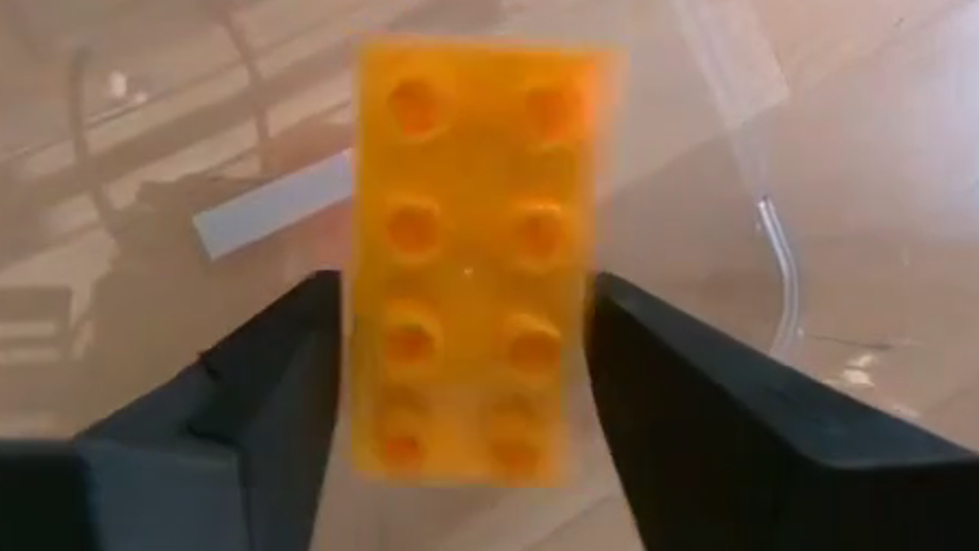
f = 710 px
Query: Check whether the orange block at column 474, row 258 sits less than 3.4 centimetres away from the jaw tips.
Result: Yes
